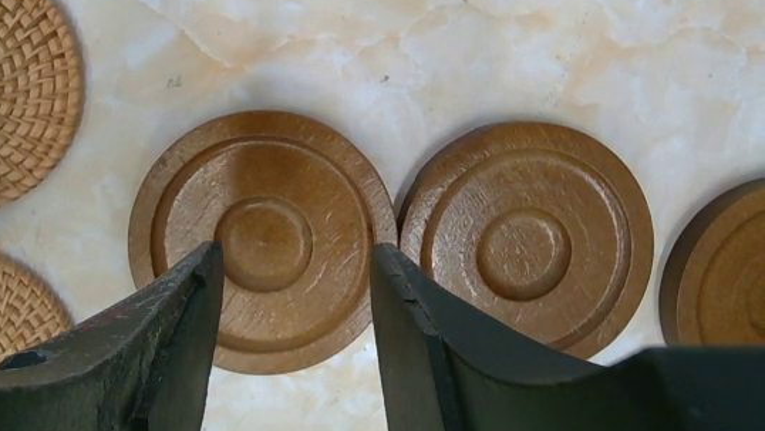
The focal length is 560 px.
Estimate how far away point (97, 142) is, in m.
0.23
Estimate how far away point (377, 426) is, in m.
0.25
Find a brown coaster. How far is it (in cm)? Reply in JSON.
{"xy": [273, 185], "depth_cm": 22.9}
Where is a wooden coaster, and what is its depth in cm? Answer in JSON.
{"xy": [713, 285], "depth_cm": 23.9}
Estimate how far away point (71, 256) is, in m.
0.23
